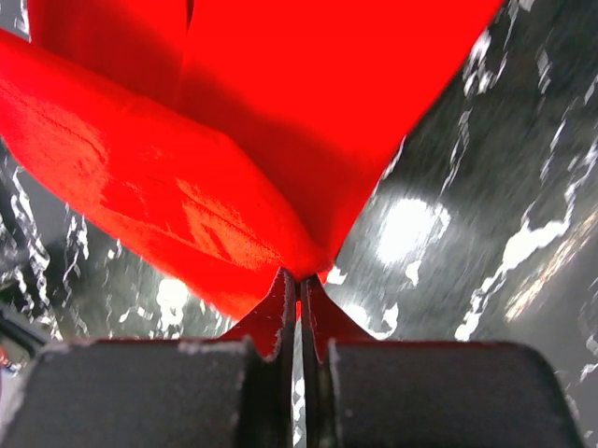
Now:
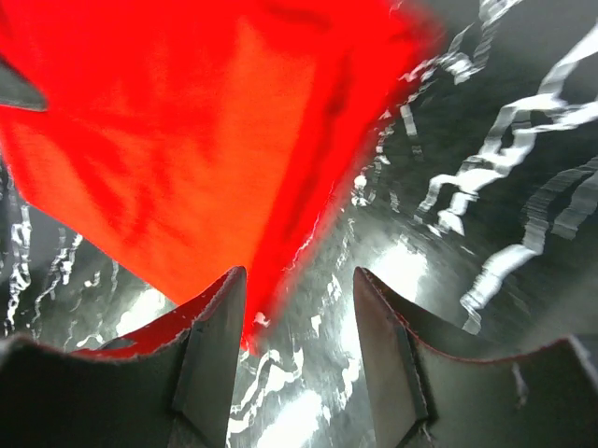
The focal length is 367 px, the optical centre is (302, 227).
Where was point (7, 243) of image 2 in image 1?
[11, 220]
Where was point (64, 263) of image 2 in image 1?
[78, 234]
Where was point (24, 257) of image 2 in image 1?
[34, 233]
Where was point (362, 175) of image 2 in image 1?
[483, 35]
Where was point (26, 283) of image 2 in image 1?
[46, 260]
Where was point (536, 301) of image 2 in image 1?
out of view
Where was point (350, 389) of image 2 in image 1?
hidden
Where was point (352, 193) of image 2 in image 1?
[466, 70]
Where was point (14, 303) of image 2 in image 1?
[42, 284]
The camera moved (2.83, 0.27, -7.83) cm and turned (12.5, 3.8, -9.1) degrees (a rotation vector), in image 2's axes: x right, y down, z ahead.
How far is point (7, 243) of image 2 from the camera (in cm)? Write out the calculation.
Same point in image 1: (11, 220)
Lens distortion: small
Without the rotation = (11, 220) rotated by (-12.5, -3.8, 9.1) degrees = (-34, 251)
Disparity in x = -34 - 7 = -41 px
Pixels from centre = -34 - 302 = -336 px
Depth = (focal length × move right - pixels from centre × move ahead) / disparity = (367 × 2.83 - (-336) × (-7.83)) / (-41) = (1038.61 - 2630.88) / (-41) = -1592.27 / (-41) = 38.8 cm
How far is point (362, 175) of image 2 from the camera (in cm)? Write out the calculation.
Same point in image 1: (483, 35)
Lens distortion: small
Without the rotation = (483, 35) rotated by (-12.5, -3.8, 9.1) degrees = (461, 157)
Disparity in x = 461 - 362 = 99 px
Pixels from centre = 461 - 302 = 159 px
Depth = (focal length × move right - pixels from centre × move ahead) / disparity = (367 × 2.83 - 159 × (-7.83)) / 99 = (1038.61 - (-1244.97)) / 99 = 2283.58 / 99 = 23.1 cm
